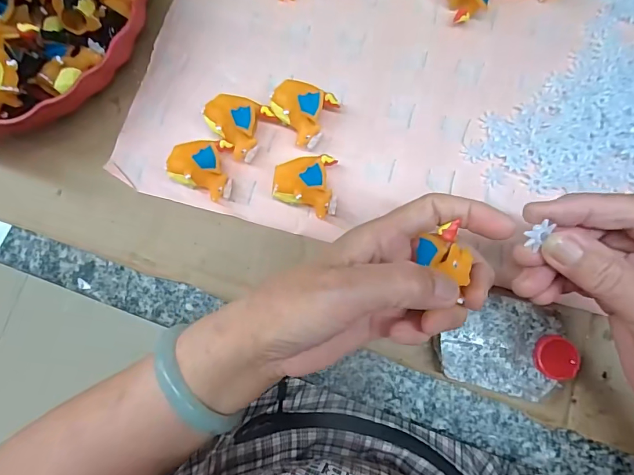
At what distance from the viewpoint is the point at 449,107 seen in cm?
29.3

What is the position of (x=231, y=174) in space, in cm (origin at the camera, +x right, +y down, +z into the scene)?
(-6.3, -4.7, 29.3)

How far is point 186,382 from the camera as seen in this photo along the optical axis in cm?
20.3

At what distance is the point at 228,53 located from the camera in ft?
1.020

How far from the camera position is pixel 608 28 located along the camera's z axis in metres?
0.295

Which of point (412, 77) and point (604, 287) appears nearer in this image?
point (604, 287)

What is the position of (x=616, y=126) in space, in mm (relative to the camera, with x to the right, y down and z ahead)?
(205, -76, 271)

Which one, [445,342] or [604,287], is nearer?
[604,287]

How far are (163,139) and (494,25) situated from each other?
26.7 centimetres

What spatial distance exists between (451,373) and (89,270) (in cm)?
26.7

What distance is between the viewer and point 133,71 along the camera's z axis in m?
0.311

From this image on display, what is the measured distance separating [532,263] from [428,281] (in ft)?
0.204

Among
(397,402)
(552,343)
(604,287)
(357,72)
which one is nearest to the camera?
(604,287)

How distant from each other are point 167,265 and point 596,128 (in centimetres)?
31.8

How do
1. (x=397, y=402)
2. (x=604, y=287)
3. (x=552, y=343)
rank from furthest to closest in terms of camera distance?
(x=397, y=402), (x=552, y=343), (x=604, y=287)

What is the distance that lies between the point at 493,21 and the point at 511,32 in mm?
16

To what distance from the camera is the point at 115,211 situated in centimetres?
29.5

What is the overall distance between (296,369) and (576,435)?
7.98 inches

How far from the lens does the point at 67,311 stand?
45.27 inches

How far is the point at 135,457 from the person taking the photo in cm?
21.3

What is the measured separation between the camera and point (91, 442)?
21.2cm

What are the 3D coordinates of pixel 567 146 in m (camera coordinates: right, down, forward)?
(0.173, -0.063, 0.275)

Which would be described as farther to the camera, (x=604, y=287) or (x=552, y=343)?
(x=552, y=343)
